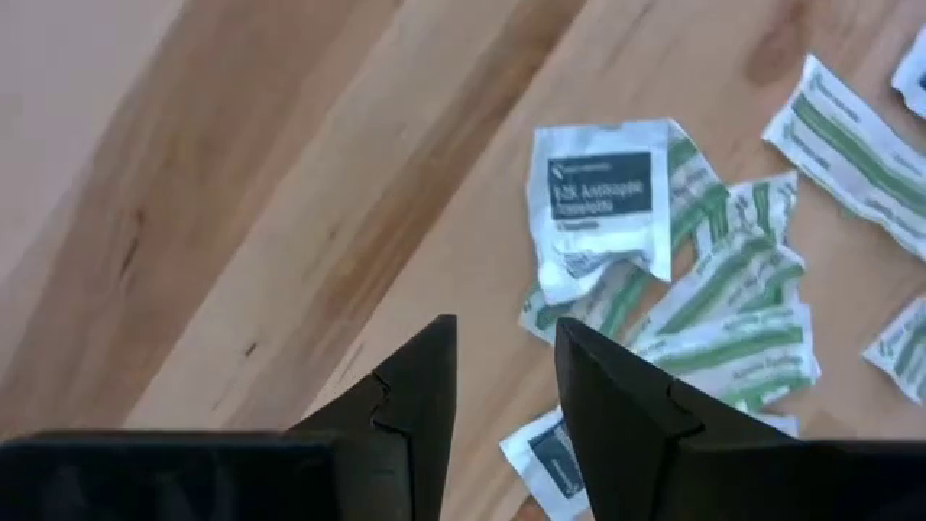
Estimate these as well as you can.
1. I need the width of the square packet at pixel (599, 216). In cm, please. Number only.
4.9
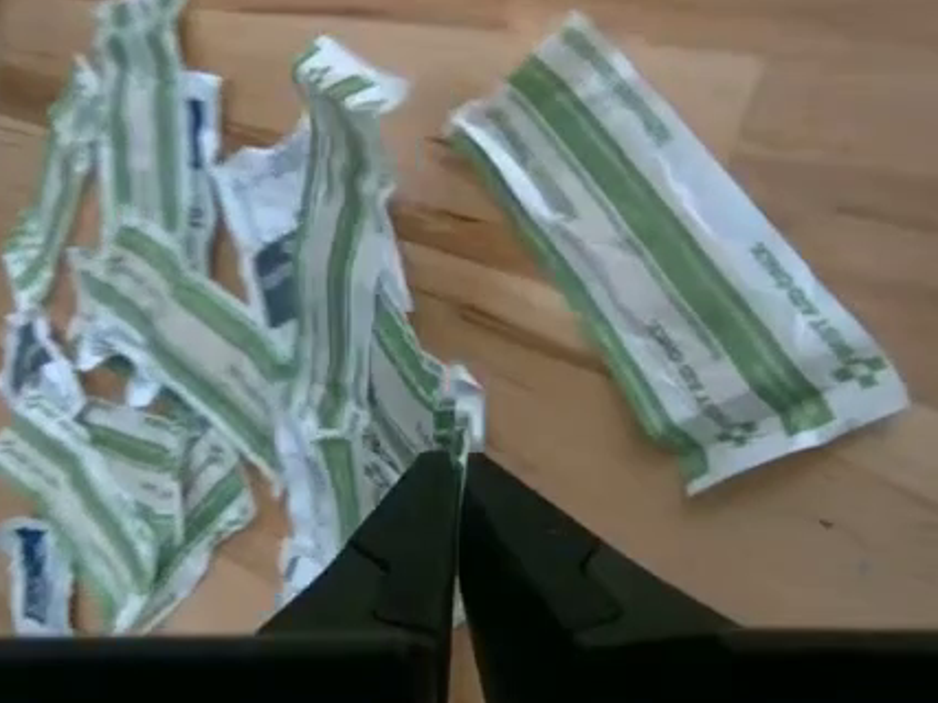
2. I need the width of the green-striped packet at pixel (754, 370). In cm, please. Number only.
3.3
